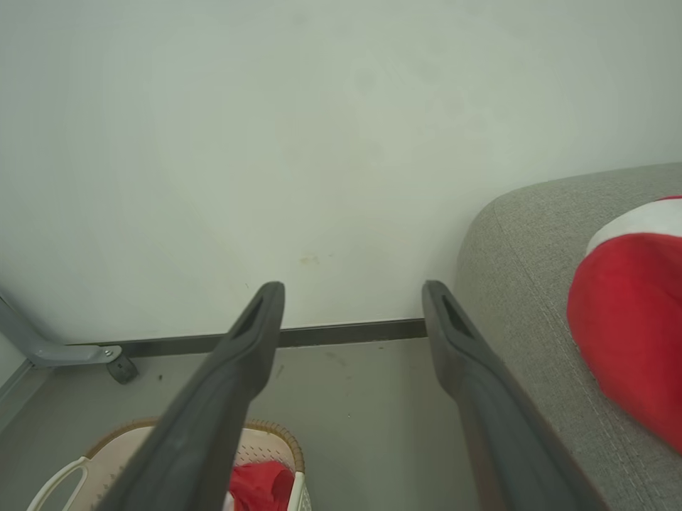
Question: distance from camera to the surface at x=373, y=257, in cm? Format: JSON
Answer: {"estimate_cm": 56.7}

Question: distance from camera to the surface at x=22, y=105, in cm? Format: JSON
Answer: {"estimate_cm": 49.7}

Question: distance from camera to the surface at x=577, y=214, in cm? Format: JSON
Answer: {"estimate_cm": 31.0}

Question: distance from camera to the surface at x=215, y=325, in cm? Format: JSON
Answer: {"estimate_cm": 70.0}

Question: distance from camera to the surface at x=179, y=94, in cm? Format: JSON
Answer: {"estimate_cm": 46.5}

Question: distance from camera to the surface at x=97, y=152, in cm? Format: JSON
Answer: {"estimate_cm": 52.3}

